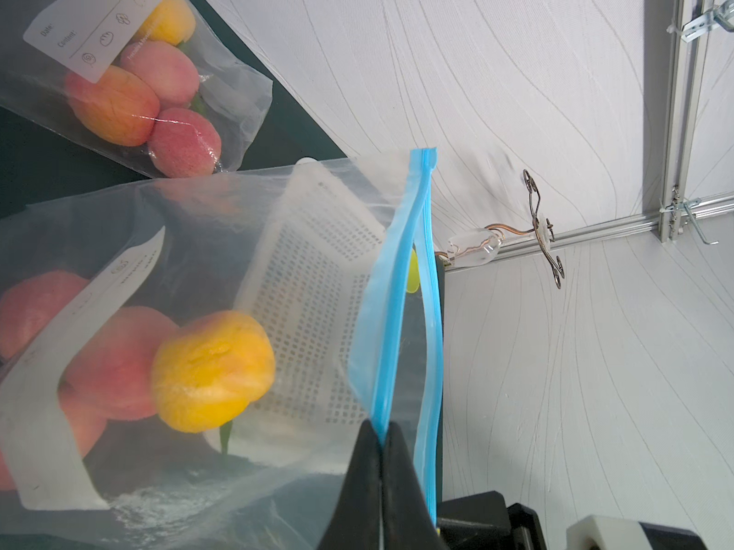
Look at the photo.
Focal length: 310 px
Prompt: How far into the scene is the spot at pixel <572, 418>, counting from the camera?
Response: 69.3 centimetres, roughly.

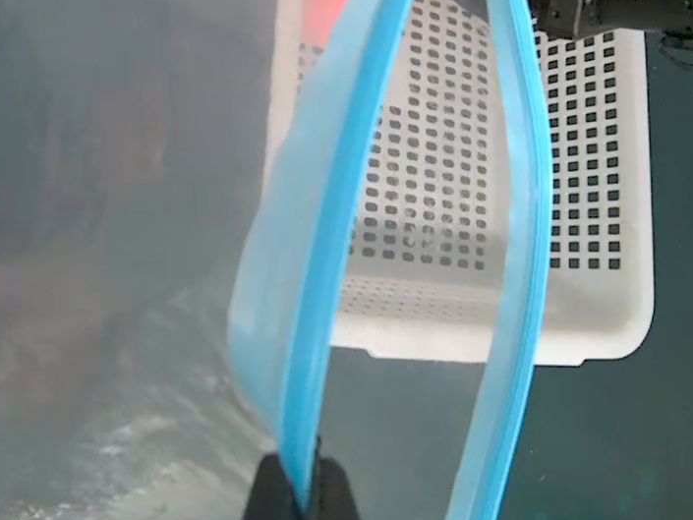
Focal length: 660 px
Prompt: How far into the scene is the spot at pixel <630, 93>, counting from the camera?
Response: 44.2 centimetres, roughly.

